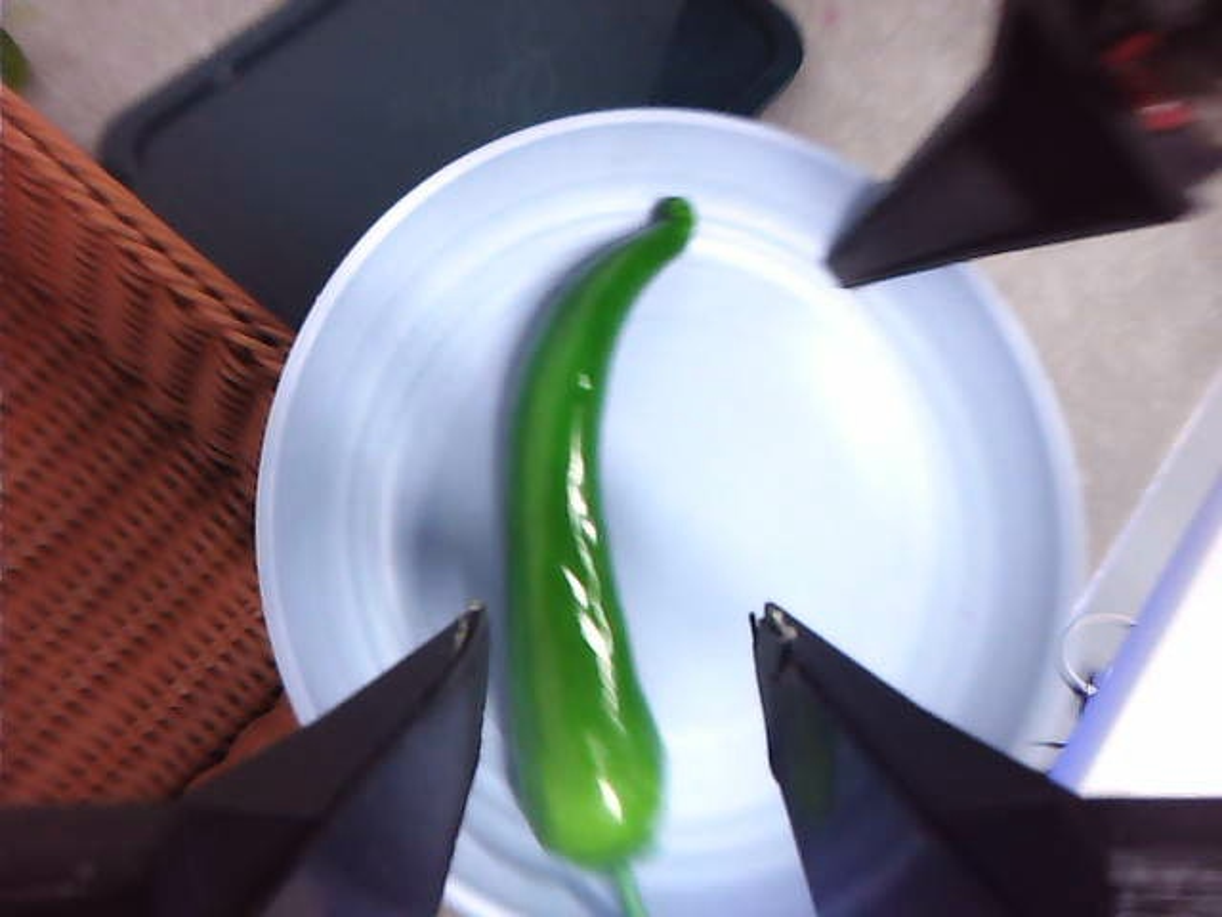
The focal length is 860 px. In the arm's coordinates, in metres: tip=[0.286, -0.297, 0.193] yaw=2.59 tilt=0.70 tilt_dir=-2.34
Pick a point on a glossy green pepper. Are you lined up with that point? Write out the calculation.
Glossy green pepper: at (587, 746)
Spot straight below the gripper: (570, 675)
Gap right in the image ~ 0.004 m
Gap up in the image ~ -0.016 m
Image right, in the arm's axes = (cos(yaw), sin(yaw)) = (cos(2.59), sin(2.59)) = (-0.852, 0.524)
Image up, in the arm's axes = (-sin(yaw), cos(yaw)) = (-0.524, -0.852)
Move = gap right * image right + gap up * image up = 0.004 * (-0.852, 0.524) + (-0.016) * (-0.524, -0.852) = (0.005, 0.016) m
Target = tip + move = (0.286, -0.297) + (0.005, 0.016) = (0.291, -0.281) m
Distance to move = sqrt(0.005**2 + 0.016**2) = 0.017 m
Lined up (within 0.02 m)? 0.017 < 0.02, so yes
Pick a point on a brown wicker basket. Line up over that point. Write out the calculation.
Brown wicker basket: at (138, 362)
Spot straight below the gripper: (570, 675)
Gap right in the image ~ -0.137 m
Gap up in the image ~ 0.107 m
Image right, in the arm's axes = (cos(yaw), sin(yaw)) = (cos(2.59), sin(2.59)) = (-0.852, 0.524)
Image up, in the arm's axes = (-sin(yaw), cos(yaw)) = (-0.524, -0.852)
Move = gap right * image right + gap up * image up = -0.137 * (-0.852, 0.524) + 0.107 * (-0.524, -0.852) = (0.061, -0.163) m
Target = tip + move = (0.286, -0.297) + (0.061, -0.163) = (0.347, -0.460) m
Distance to move = sqrt(0.061**2 + (-0.163)**2) = 0.174 m
Lined up already (within 0.02 m)? 0.174 >= 0.02, so no
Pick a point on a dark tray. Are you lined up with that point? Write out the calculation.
Dark tray: at (277, 148)
Spot straight below the gripper: (570, 675)
Gap right in the image ~ -0.105 m
Gap up in the image ~ 0.205 m
Image right, in the arm's axes = (cos(yaw), sin(yaw)) = (cos(2.59), sin(2.59)) = (-0.852, 0.524)
Image up, in the arm's axes = (-sin(yaw), cos(yaw)) = (-0.524, -0.852)
Move = gap right * image right + gap up * image up = -0.105 * (-0.852, 0.524) + 0.205 * (-0.524, -0.852) = (-0.018, -0.230) m
Target = tip + move = (0.286, -0.297) + (-0.018, -0.230) = (0.268, -0.527) m
Distance to move = sqrt((-0.018)**2 + (-0.230)**2) = 0.231 m
Lined up (within 0.02 m)? 0.231 >= 0.02, so no
